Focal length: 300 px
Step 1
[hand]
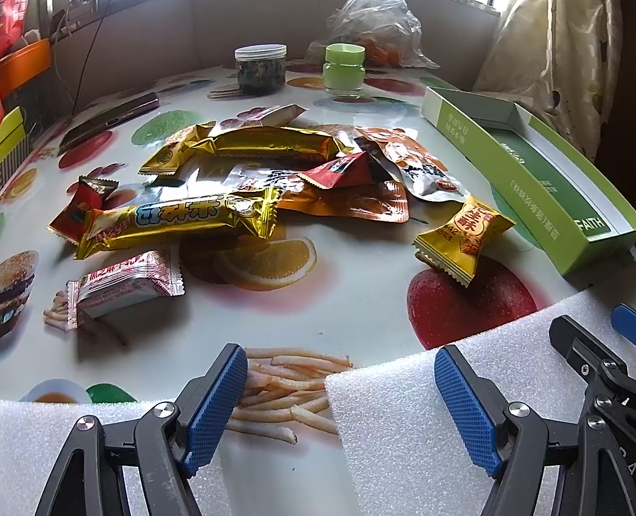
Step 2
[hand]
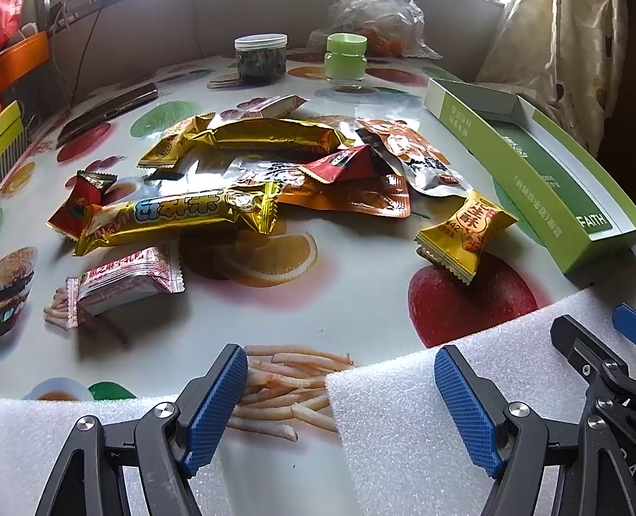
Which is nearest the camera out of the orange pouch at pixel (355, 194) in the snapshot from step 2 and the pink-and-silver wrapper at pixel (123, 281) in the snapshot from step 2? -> The pink-and-silver wrapper, it seems.
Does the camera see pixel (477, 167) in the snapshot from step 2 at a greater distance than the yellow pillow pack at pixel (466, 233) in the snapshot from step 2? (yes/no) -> Yes
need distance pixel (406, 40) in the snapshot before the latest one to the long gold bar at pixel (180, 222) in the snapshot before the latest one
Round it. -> approx 50 cm
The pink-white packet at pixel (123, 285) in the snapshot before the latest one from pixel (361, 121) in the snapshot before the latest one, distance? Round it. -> Estimated: 26 cm.
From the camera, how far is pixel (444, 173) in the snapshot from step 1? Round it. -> Approximately 21 cm.
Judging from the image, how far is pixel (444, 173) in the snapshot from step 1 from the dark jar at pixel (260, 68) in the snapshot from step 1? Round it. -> About 28 cm apart.
